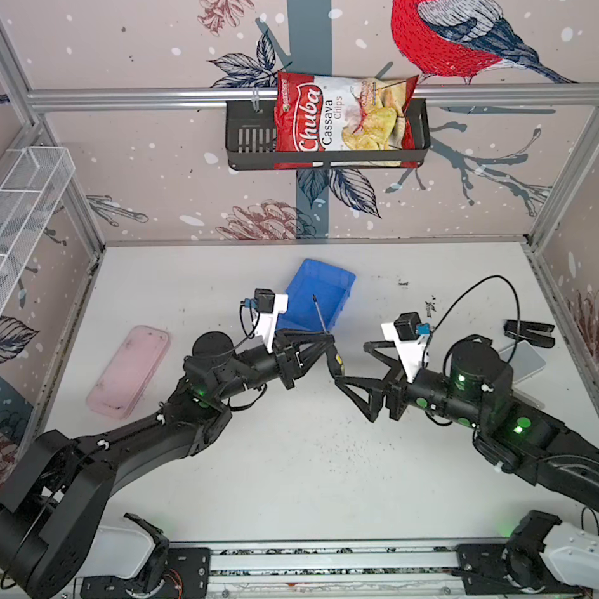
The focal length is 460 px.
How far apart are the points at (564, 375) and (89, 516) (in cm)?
94.4
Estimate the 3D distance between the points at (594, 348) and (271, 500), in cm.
79.5
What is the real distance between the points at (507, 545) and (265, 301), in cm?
50.7
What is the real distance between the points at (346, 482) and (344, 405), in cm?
15.1
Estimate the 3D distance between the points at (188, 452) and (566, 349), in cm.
85.9
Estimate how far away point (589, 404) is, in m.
0.942
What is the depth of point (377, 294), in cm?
111.9
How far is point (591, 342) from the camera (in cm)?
105.9
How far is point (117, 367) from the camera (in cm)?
97.9
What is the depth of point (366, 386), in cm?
63.5
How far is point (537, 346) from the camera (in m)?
1.018
